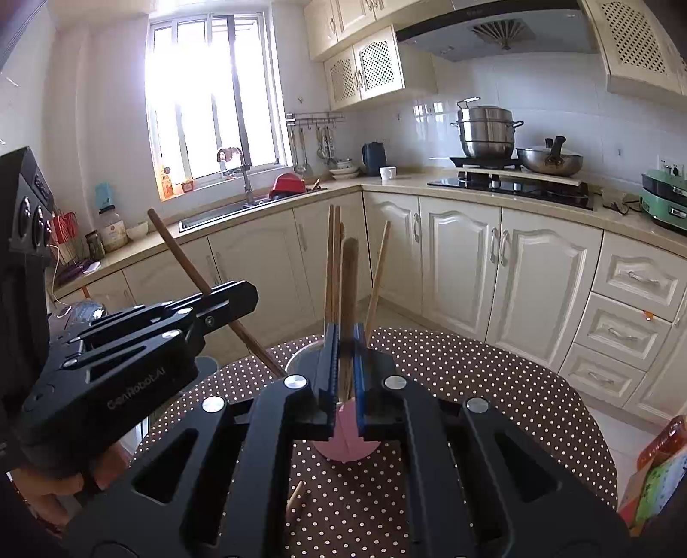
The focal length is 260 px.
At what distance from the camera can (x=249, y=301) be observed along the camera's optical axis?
144 mm

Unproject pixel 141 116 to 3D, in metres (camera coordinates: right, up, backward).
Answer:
(-1.215, 0.888, -1.036)

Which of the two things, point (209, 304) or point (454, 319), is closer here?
point (209, 304)

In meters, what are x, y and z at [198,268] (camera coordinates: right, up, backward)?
(-0.637, -0.013, -1.030)

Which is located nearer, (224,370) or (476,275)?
(224,370)

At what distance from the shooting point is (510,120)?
887mm

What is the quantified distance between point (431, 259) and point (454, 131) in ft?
2.85

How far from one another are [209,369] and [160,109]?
5.201 ft

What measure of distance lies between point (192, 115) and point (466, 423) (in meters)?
1.92

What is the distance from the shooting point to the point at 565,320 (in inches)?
28.28

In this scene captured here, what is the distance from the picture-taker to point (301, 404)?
0.235 ft

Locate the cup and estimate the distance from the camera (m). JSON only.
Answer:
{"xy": [346, 447], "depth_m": 0.200}

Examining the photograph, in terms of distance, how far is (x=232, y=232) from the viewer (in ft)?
3.57

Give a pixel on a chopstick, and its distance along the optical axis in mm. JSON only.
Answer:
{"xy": [349, 279], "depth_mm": 113}

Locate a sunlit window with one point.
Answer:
(211, 95)

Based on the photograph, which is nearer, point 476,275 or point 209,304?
point 209,304

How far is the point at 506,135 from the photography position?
917mm

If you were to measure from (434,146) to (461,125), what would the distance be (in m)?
0.57

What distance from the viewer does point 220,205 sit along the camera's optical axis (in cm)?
150.9

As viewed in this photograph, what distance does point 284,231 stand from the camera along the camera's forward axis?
4.072 feet
